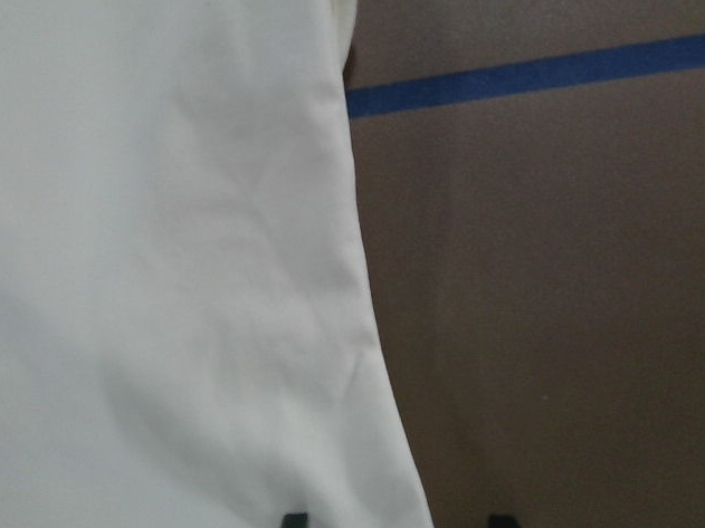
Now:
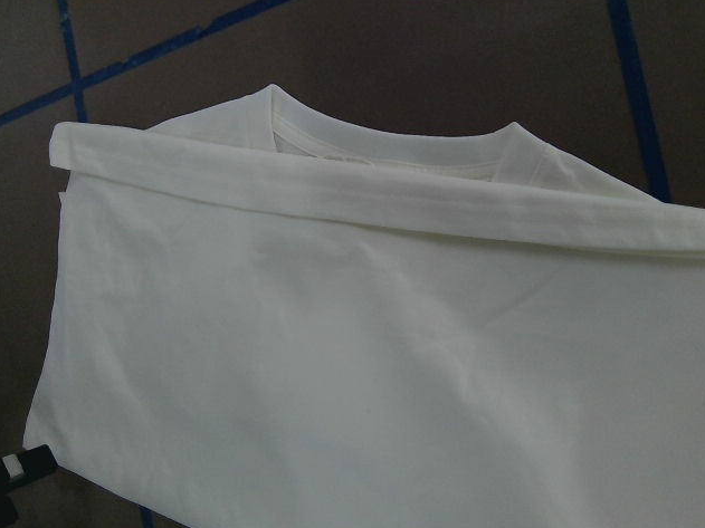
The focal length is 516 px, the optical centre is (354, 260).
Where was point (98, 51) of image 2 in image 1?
out of view
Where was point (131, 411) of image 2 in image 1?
out of view
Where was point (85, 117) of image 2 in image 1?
out of view
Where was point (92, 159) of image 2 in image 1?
out of view
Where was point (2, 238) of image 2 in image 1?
out of view
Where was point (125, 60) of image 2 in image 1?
out of view
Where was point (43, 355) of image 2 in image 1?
out of view
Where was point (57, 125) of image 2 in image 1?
out of view
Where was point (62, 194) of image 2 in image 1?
out of view
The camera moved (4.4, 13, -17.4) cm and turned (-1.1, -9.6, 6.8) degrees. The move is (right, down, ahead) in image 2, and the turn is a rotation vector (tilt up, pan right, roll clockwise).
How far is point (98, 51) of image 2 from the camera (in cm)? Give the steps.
In image 1: out of view, so can't triangulate
Depth: about 41.4 cm
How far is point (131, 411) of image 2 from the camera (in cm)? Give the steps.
In image 1: out of view, so can't triangulate
Depth: about 40.0 cm
